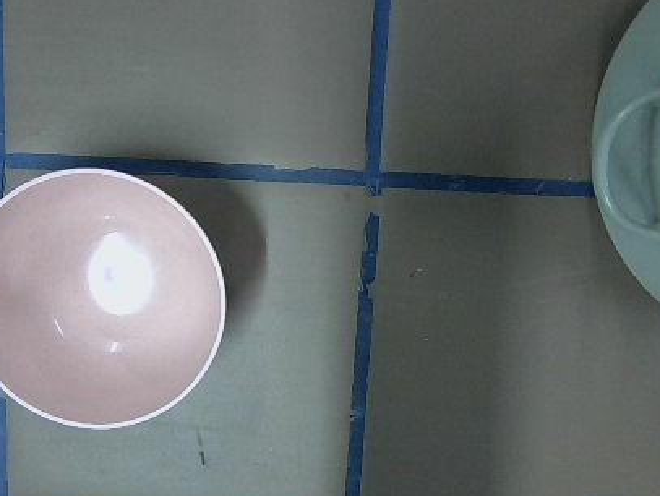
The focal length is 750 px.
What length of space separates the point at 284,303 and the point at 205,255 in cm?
7.5

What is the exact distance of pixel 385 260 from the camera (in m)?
0.485

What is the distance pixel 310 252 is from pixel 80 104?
172 millimetres

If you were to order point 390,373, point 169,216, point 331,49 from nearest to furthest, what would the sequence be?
point 169,216
point 331,49
point 390,373

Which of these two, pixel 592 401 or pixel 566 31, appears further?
pixel 592 401

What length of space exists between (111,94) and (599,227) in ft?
1.043

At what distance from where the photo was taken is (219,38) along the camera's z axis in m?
0.462

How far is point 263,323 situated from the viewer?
1.605 ft

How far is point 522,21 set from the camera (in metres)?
0.464

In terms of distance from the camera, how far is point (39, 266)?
455 mm

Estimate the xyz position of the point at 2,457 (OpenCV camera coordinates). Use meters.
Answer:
(-0.223, 0.143, 0.499)

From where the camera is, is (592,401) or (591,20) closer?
(591,20)

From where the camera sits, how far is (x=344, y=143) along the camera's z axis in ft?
1.552

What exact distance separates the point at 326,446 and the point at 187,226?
18.4 centimetres

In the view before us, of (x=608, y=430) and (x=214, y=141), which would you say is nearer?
(x=214, y=141)

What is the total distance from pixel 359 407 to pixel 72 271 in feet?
0.676

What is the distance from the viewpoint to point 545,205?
1.580 ft

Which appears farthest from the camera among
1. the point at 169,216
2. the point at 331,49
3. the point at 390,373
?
the point at 390,373

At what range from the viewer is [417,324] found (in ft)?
1.612

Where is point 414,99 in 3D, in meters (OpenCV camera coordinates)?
(0.052, -0.092, 0.470)

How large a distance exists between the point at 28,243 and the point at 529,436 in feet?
1.123

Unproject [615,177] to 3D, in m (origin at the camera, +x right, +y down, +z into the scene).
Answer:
(0.137, -0.034, 0.370)

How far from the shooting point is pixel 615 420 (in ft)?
1.653
